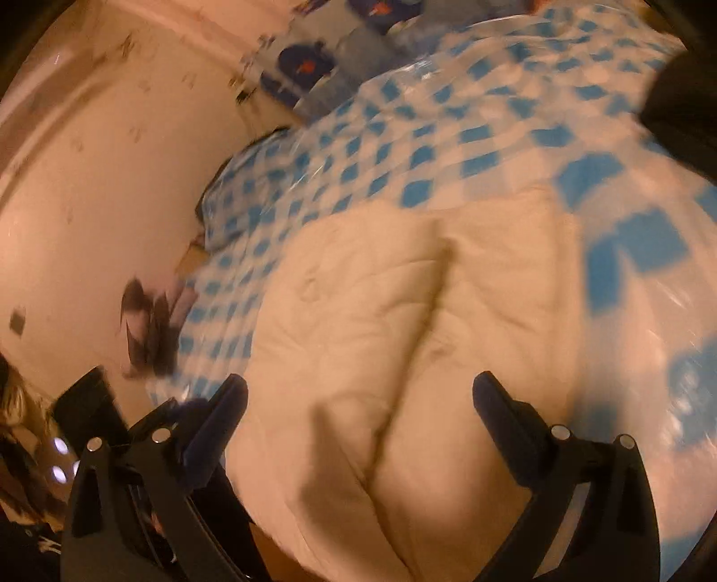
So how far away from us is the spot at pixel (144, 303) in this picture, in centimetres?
68.3

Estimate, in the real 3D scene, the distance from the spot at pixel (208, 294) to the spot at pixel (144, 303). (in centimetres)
23.0

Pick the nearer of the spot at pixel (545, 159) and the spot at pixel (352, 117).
spot at pixel (545, 159)

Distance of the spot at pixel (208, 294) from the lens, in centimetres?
83.4

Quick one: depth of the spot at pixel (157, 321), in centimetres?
67.9

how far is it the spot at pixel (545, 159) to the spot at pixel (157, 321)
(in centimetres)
96.5

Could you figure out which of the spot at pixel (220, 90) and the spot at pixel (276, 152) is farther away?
spot at pixel (220, 90)

